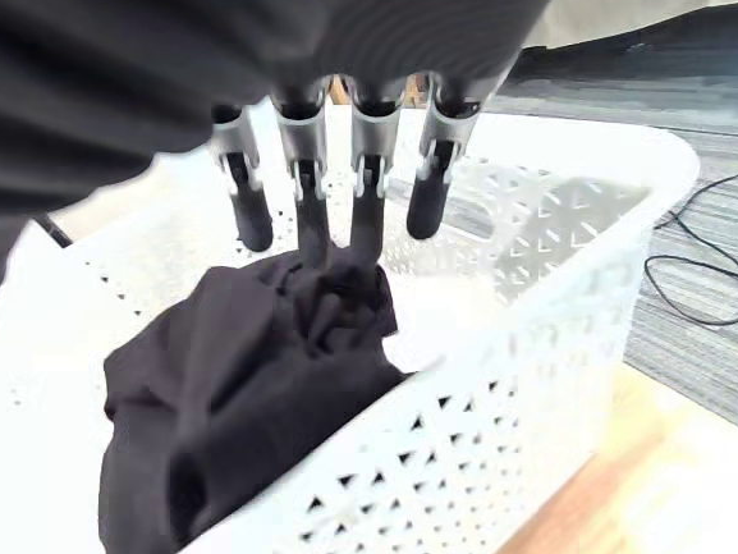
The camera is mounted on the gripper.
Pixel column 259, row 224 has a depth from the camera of 5.2 inches.
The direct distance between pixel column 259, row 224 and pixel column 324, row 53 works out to 2.8 inches.
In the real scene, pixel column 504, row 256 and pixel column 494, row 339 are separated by 5.0 inches, point to point.
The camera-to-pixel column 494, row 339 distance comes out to 4.1 inches.
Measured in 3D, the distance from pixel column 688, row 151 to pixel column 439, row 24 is 4.0 inches.
